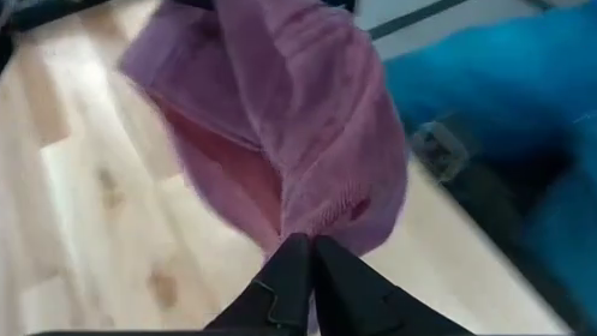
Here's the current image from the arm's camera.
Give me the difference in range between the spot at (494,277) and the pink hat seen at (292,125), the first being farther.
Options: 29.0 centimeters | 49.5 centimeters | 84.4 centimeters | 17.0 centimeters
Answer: 17.0 centimeters
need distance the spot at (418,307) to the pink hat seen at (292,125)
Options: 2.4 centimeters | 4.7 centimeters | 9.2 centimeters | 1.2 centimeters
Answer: 9.2 centimeters
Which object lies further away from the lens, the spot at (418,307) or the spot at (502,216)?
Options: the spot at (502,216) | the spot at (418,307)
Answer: the spot at (502,216)
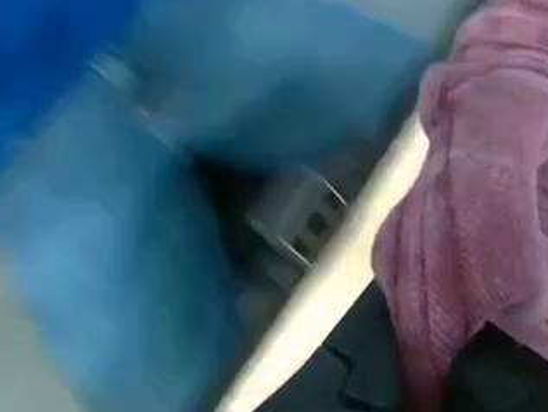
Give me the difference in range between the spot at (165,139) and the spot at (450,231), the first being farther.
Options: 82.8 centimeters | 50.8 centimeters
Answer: 50.8 centimeters
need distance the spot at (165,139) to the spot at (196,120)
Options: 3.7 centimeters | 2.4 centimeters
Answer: 3.7 centimeters
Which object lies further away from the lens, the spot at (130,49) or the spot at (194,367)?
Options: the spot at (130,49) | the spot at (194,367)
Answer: the spot at (130,49)
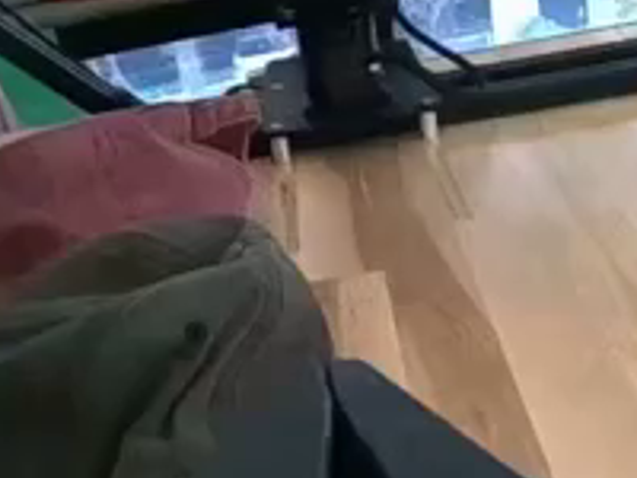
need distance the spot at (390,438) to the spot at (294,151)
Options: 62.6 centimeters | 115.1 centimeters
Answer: 62.6 centimeters
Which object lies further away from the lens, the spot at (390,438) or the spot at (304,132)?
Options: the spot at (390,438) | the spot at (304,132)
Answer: the spot at (304,132)
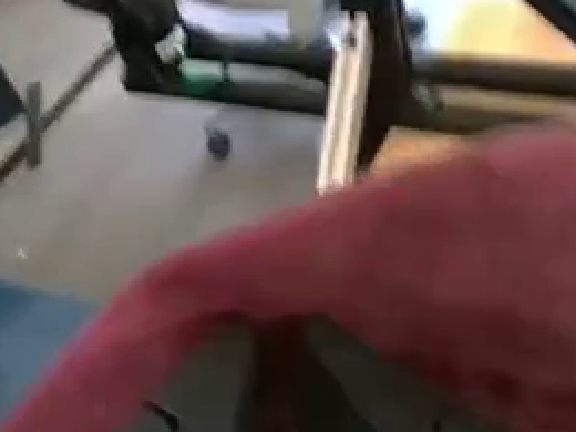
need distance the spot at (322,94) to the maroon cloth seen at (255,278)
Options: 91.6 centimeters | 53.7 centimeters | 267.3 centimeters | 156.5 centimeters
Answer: 53.7 centimeters
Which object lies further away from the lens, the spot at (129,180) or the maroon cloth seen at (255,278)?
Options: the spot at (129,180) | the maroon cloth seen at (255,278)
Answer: the spot at (129,180)
